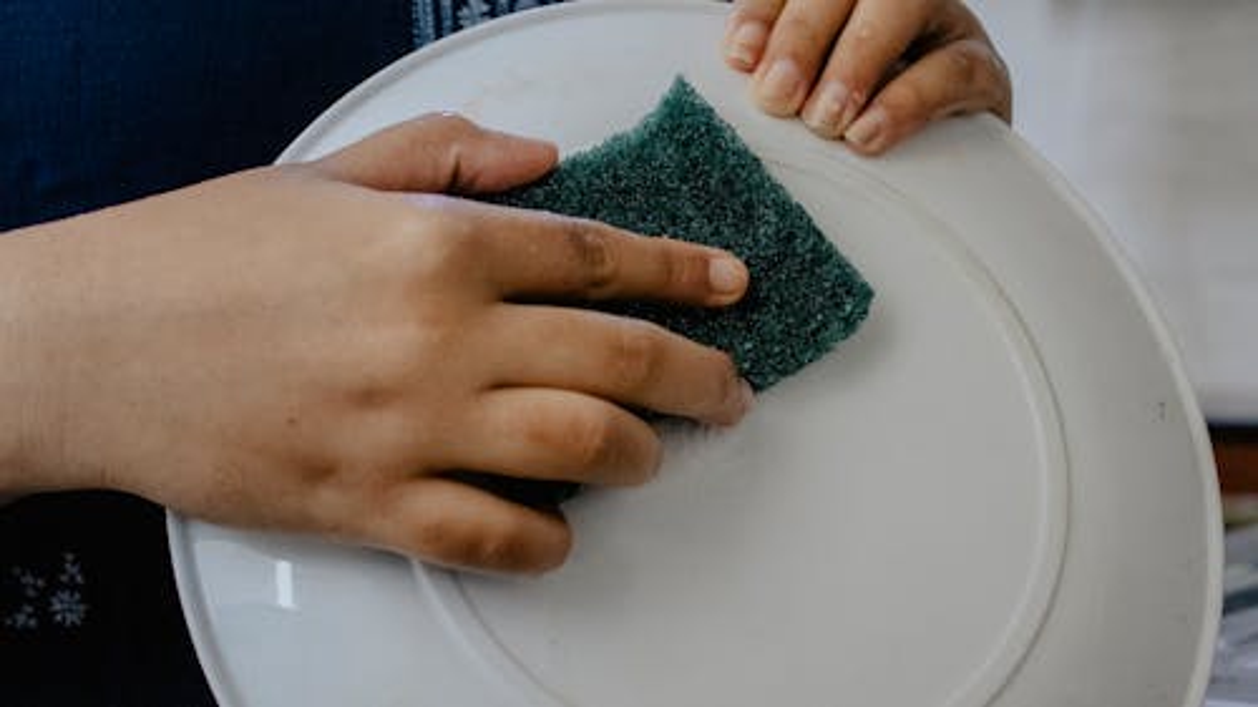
Ignore everything else; how wide is the abrasive sponge @ [715, 215] (centimeters)?
Just about 7.2 cm.

